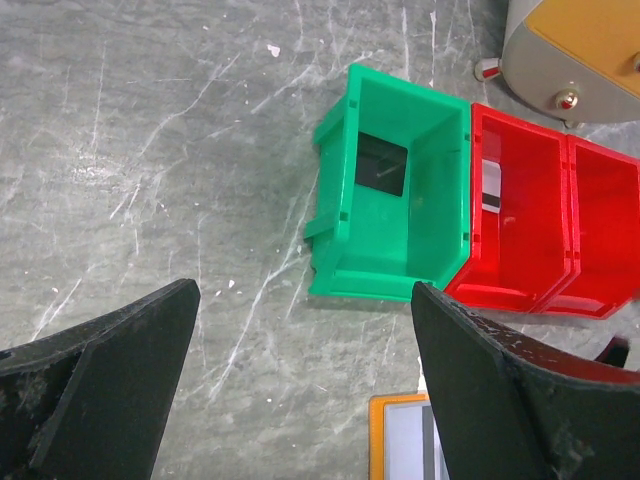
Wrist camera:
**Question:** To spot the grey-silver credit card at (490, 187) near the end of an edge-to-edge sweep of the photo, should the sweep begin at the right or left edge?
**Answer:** left

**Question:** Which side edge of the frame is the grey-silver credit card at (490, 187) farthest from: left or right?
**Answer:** left

